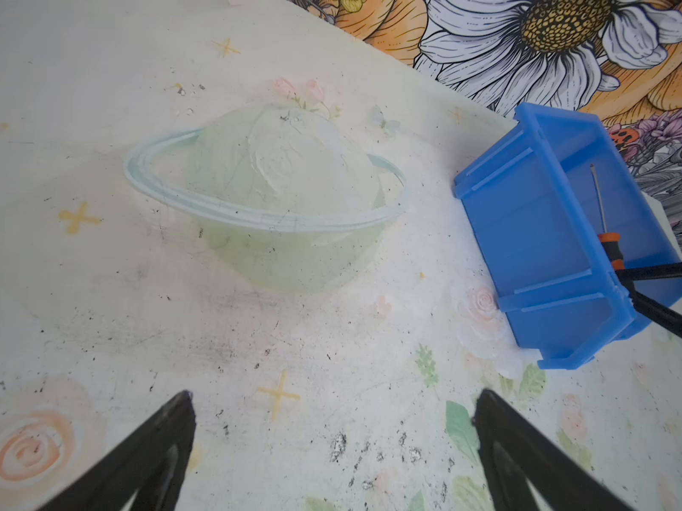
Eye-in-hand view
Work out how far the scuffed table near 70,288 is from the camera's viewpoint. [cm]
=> approximately 18.5 cm
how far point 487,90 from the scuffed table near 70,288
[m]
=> approximately 0.572 m
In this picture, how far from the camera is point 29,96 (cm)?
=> approximately 21.0 cm
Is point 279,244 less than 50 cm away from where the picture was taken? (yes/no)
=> yes
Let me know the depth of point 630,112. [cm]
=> approximately 48.0 cm
